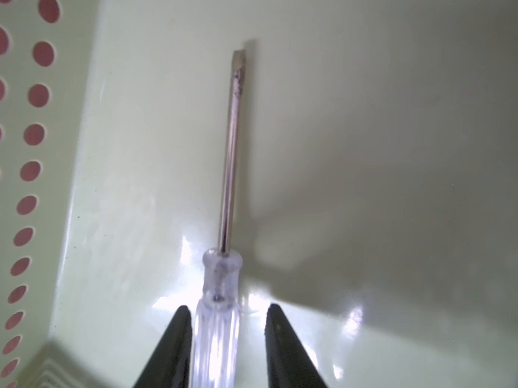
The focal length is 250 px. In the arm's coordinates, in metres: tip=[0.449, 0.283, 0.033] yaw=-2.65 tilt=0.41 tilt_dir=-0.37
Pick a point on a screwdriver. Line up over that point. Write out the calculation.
Screwdriver: at (218, 306)
Going straight down, the gripper lands at: (242, 302)
Gap right in the picture ≈ -0.008 m
Gap up in the picture ≈ 0.001 m
Picture right, in the arm's axes = (cos(yaw), sin(yaw)) = (cos(-2.65), sin(-2.65)) = (-0.882, -0.472)
Picture up, in the arm's axes = (-sin(yaw), cos(yaw)) = (0.472, -0.882)
Move = gap right · picture right + gap up · picture up = -0.008 · (-0.882, -0.472) + 0.001 · (0.472, -0.882) = (0.008, 0.003) m
New position = tip + move = (0.449, 0.283) + (0.008, 0.003) = (0.457, 0.286) m
Distance to move = √(0.008² + 0.003²) = 0.009 m
Lined up before the move (within 0.02 m)? 0.009 < 0.02, so yes
